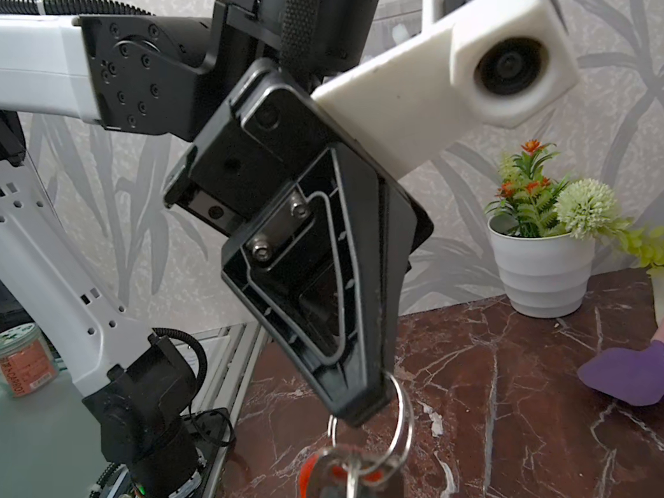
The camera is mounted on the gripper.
depth to the point at x=324, y=173 (millimeters):
148
the point at x=340, y=357/the point at x=358, y=85 closer to camera:
point at x=340, y=357
closest to lens, the point at x=656, y=442 or the point at x=409, y=132:
point at x=409, y=132
measured distance the point at x=447, y=6 to the point at x=340, y=357 (millimeters):
113
the point at x=206, y=412 observed depth (millimeters):
534
real distance the point at x=409, y=132 to the point at x=206, y=412 (millimeters):
474
distance from the point at x=358, y=85 to the point at x=656, y=442 (millimeters):
404
